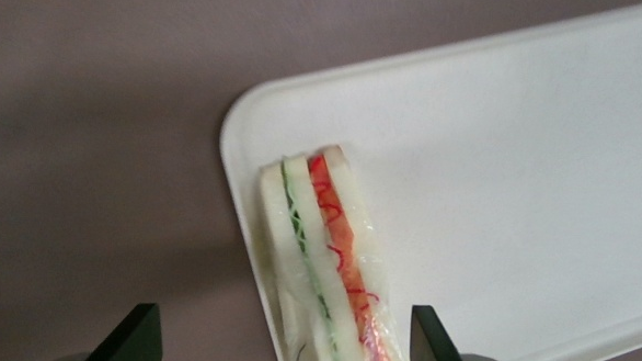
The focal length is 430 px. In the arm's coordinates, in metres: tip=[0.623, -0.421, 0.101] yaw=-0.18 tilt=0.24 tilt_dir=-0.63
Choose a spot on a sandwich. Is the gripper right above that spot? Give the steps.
Sandwich: at (335, 290)
Where the gripper would land: (268, 234)
Offset right in the picture ≈ 0.033 m
Offset up in the picture ≈ -0.029 m
Picture right, in the arm's axes = (cos(yaw), sin(yaw)) = (cos(-0.18), sin(-0.18)) = (0.984, -0.179)
Picture up, in the arm's axes = (-sin(yaw), cos(yaw)) = (0.179, 0.984)
Move = offset right × picture right + offset up × picture up = 0.033 × (0.984, -0.179) + (-0.029) × (0.179, 0.984) = (0.027, -0.034) m
Goal = tip + move = (0.623, -0.421) + (0.027, -0.034) = (0.650, -0.455) m
Distance to move = √(0.027² + (-0.034)²) = 0.043 m
Lined up (within 0.02 m)? 0.043 ≥ 0.02, so no
